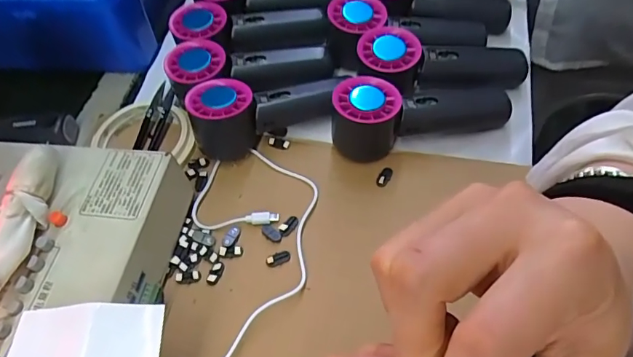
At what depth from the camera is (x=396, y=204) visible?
401 millimetres

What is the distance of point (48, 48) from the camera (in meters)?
0.492

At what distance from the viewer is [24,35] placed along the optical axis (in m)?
0.477

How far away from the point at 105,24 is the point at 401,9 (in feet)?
0.958

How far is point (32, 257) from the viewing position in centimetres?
32.8

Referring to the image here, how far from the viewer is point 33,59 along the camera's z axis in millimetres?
510

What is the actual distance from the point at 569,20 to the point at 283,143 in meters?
0.549

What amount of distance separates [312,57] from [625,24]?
524 mm

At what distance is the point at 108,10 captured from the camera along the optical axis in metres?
0.444

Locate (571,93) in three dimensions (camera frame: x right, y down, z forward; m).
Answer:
(0.465, -0.155, 0.863)

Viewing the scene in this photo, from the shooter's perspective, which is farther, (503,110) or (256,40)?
(256,40)

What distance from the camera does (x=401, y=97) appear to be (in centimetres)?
40.0

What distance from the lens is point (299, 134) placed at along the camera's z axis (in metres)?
0.444

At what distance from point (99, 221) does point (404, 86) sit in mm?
296

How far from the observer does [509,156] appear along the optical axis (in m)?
0.413

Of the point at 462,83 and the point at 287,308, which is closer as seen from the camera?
the point at 287,308

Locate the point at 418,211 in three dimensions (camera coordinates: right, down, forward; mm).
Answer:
(86, 28, 398)

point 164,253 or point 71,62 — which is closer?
point 164,253

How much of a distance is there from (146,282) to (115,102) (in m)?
0.233

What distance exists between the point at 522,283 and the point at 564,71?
31.45 inches

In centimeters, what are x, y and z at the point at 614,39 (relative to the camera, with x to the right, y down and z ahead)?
(45.5, -21.2, 72.2)

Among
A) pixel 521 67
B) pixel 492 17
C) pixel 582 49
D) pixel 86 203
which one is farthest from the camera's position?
pixel 582 49

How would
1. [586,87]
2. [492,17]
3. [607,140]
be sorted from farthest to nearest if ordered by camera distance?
[586,87] > [492,17] > [607,140]
